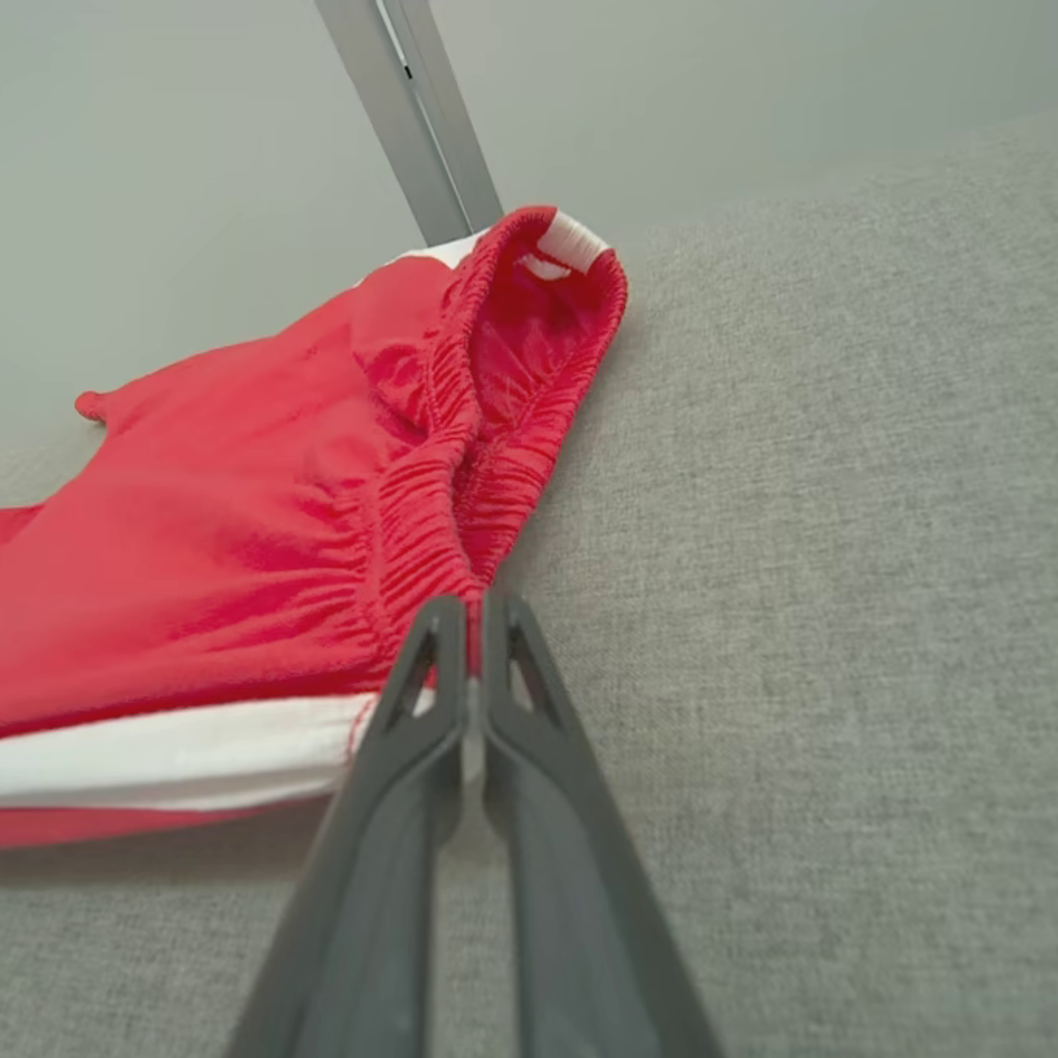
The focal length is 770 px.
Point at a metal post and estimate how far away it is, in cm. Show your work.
Pixel: (410, 107)
Opposite edges: (373, 126), (458, 88)
Apparent size = sqrt((458 - 373)^2 + (126 - 88)^2) = 93 px
Real size: about 7.0 cm
Distance from the camera = focal length * real size / apparent size = 770 * 7.0 / 93 = 58.0 cm
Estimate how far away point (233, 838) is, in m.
0.166
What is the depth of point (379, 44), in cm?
54.0
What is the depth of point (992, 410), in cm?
16.2
